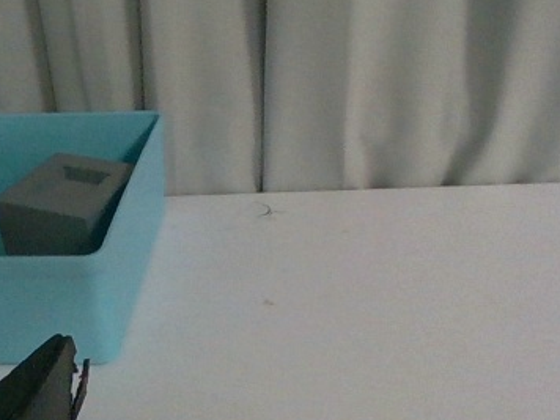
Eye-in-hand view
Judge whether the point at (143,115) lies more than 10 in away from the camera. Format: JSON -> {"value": true}
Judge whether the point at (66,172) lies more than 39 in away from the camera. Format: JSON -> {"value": false}
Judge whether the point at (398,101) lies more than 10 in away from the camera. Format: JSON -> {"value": true}
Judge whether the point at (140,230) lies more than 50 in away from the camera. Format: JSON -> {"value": false}
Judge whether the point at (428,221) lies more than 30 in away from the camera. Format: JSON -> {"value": false}
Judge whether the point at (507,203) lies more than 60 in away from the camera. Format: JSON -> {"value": false}
